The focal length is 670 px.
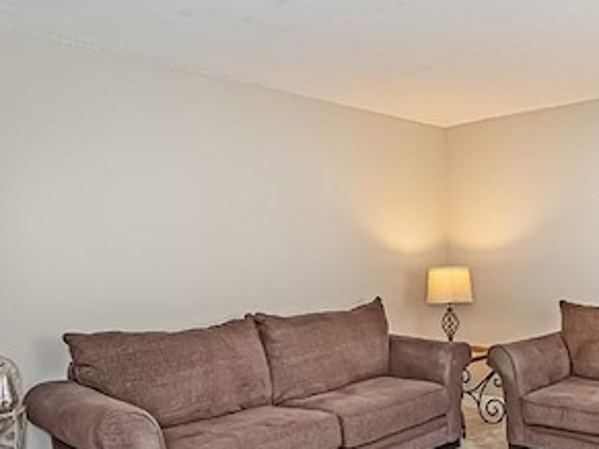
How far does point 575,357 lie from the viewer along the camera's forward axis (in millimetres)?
4139

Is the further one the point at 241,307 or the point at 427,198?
the point at 427,198

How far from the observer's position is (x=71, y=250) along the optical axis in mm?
3624

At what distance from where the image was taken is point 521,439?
381 centimetres

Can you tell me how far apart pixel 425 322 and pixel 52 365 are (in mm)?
2986

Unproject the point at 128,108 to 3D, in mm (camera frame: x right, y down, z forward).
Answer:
(-877, -603, 3894)

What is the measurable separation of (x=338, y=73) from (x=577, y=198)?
2.00 metres

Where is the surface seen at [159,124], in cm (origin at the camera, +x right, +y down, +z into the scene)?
(-74, -54, 400)

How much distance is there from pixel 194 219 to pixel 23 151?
0.96 metres

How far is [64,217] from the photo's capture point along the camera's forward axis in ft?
11.9

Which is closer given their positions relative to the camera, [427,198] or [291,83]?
[291,83]

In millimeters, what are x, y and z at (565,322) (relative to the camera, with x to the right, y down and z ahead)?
(1801, 657, 4296)

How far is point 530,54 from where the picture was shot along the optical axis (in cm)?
369

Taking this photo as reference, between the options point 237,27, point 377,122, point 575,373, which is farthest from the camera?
point 377,122

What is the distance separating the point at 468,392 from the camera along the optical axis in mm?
4920

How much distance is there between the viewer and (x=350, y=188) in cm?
497

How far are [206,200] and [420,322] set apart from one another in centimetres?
221

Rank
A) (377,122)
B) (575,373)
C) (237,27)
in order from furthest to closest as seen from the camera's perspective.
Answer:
(377,122) > (575,373) > (237,27)

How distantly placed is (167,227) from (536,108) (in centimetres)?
283

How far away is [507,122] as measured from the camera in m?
5.24

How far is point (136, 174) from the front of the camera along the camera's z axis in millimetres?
3881

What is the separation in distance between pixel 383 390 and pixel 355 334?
1.63 ft
